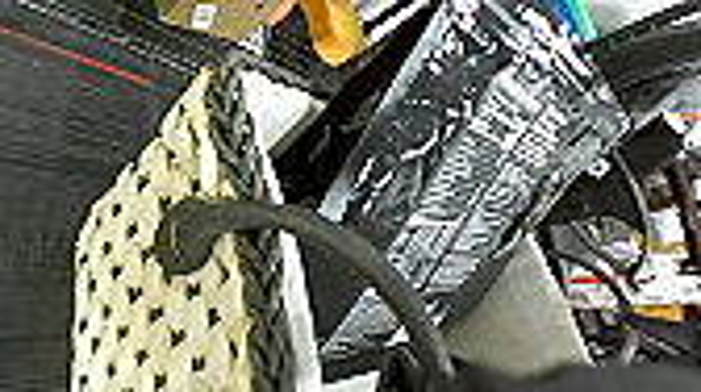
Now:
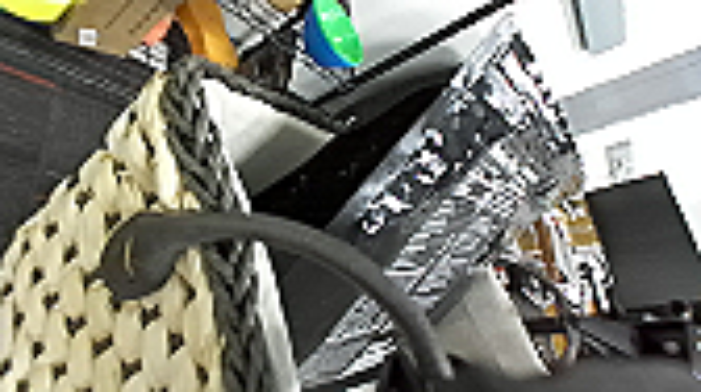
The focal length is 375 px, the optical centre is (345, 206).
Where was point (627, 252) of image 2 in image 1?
out of view
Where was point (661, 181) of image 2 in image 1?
out of view
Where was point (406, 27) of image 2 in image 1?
out of view
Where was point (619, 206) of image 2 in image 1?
out of view
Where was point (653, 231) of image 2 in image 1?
out of view
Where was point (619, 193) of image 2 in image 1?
out of view
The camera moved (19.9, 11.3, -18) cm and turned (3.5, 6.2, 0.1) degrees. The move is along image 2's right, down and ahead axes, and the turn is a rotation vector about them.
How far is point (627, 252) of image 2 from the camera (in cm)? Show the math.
Match in image 1: out of view, so can't triangulate
Estimated depth ≈ 175.0 cm
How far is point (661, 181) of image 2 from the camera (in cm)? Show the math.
Match in image 1: out of view, so can't triangulate
Estimated depth ≈ 173.1 cm
